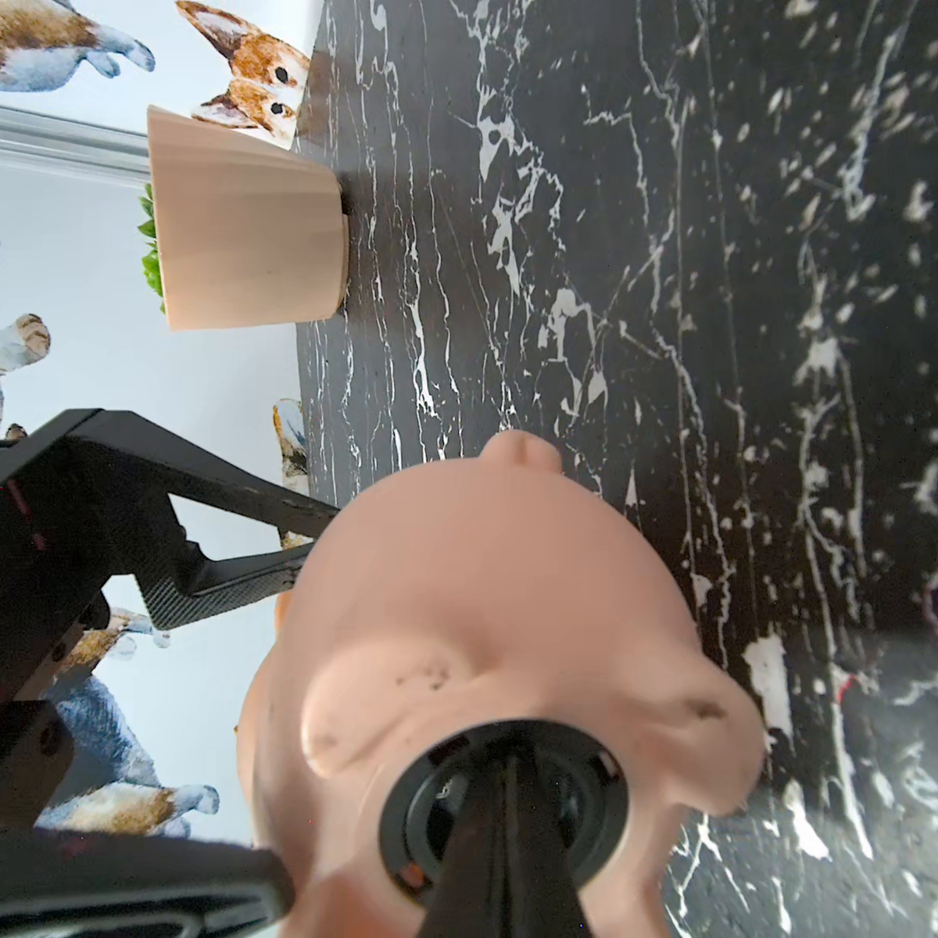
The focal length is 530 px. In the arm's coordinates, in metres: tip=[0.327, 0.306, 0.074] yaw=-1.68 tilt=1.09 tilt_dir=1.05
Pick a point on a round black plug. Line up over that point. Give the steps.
Round black plug: at (417, 806)
Going straight down, the gripper lands at: (514, 774)
Gap right in the picture ~ 0.005 m, ignoring height (the point only appears left of the landing spot because of the viewpoint)
Gap up in the picture ~ 0.005 m, ignoring height (the point only appears below the landing spot because of the viewpoint)
Picture right, in the arm's axes = (cos(yaw), sin(yaw)) = (cos(-1.68), sin(-1.68)) = (-0.109, -0.994)
Picture up, in the arm's axes = (-sin(yaw), cos(yaw)) = (0.994, -0.109)
Move = gap right * picture right + gap up * picture up = 0.005 * (-0.109, -0.994) + 0.005 * (0.994, -0.109) = (0.004, -0.006) m
Target = tip + move = (0.327, 0.306) + (0.004, -0.006) = (0.331, 0.300) m
Length of the move = sqrt(0.004**2 + (-0.006)**2) = 0.007 m
Lined up already (within 0.02 m)? 0.007 < 0.02, so yes
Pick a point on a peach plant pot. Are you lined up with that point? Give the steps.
Peach plant pot: at (247, 225)
Going straight down, the gripper lands at: (514, 774)
Gap right in the picture ~ -0.321 m
Gap up in the picture ~ 0.175 m
Picture right, in the arm's axes = (cos(yaw), sin(yaw)) = (cos(-1.68), sin(-1.68)) = (-0.109, -0.994)
Picture up, in the arm's axes = (-sin(yaw), cos(yaw)) = (0.994, -0.109)
Move = gap right * picture right + gap up * picture up = -0.321 * (-0.109, -0.994) + 0.175 * (0.994, -0.109) = (0.209, 0.300) m
Target = tip + move = (0.327, 0.306) + (0.209, 0.300) = (0.536, 0.606) m
Length of the move = sqrt(0.209**2 + 0.300**2) = 0.366 m
Lined up (within 0.02 m)? 0.366 >= 0.02, so no
